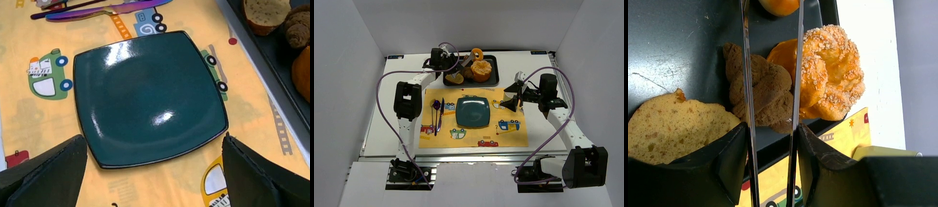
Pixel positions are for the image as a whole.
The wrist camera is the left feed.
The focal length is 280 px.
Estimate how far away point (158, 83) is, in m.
0.377
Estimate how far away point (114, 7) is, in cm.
45.9
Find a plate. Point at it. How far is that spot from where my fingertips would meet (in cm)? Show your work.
Where the fingertips would meet: at (154, 142), depth ≈ 14.9 cm
Plate: at (148, 96), depth ≈ 36.8 cm
Ahead = object depth - fingertip depth = 36.8 - 14.9 = 21.9 cm
Right of the fingertips ≈ -1.7 cm
Down from the fingertips ≈ -3.6 cm
Straight-line distance = sqrt(ahead^2 + right^2 + down^2) = sqrt(21.9^2 + (-1.7)^2 + (-3.6)^2) = 22.3 cm
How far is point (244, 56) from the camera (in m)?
0.426
